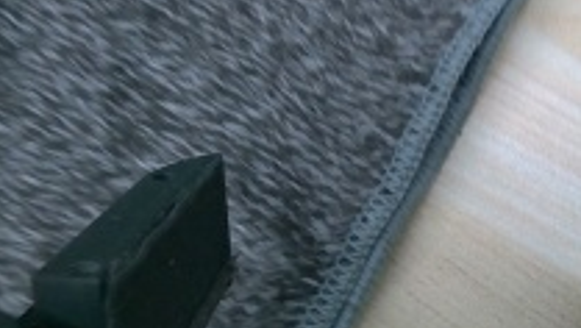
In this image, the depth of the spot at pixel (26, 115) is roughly 14 centimetres.
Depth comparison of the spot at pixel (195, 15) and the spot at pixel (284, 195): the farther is the spot at pixel (195, 15).
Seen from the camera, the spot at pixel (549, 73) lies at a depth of 13 centimetres.
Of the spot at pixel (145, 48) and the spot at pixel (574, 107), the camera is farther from the spot at pixel (145, 48).
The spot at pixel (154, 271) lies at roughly 7 centimetres from the camera.
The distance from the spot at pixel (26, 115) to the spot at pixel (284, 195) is 6 centimetres.
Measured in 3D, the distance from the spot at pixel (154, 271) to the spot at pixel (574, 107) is 10 centimetres.
